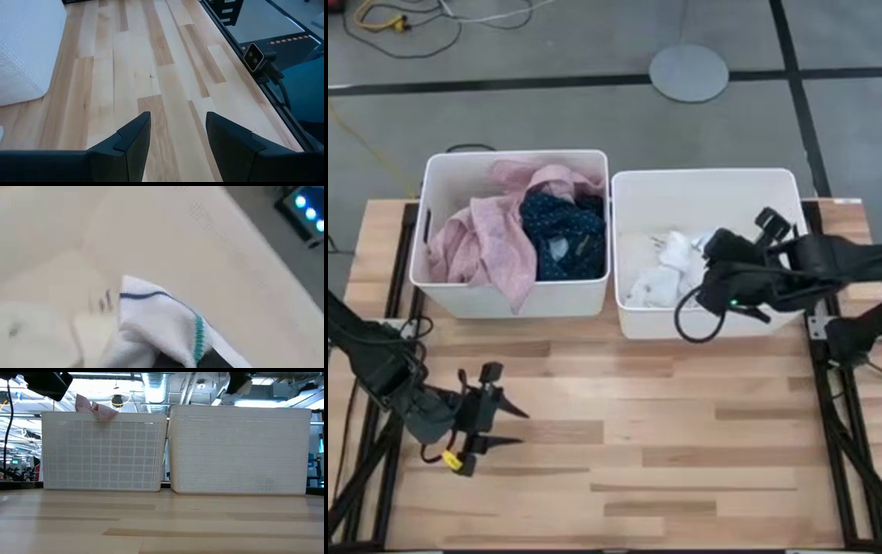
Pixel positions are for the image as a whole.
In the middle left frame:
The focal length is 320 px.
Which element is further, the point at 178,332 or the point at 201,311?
the point at 201,311

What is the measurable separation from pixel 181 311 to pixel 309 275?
7.692ft

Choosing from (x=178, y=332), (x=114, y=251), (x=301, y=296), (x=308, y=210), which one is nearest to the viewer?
(x=178, y=332)

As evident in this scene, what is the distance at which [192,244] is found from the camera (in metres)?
0.339

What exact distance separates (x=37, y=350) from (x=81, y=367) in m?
0.054

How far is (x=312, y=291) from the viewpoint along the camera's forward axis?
7.056ft

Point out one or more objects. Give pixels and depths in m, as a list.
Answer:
- sock (164, 323): 0.101 m

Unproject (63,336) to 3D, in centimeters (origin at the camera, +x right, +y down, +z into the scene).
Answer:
(-11.8, 7.1, 36.6)

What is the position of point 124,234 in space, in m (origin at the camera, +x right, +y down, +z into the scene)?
(-0.047, -0.051, 0.387)

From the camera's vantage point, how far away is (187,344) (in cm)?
9.5

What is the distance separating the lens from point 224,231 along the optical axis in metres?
0.314

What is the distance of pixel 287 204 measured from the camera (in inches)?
93.86

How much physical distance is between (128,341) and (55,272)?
333mm

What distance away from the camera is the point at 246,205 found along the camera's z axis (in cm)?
222.4

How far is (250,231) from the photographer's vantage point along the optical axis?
30.0 centimetres

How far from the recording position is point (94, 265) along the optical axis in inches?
17.36

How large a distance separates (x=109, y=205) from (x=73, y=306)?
0.133 metres

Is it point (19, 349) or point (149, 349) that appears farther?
point (19, 349)
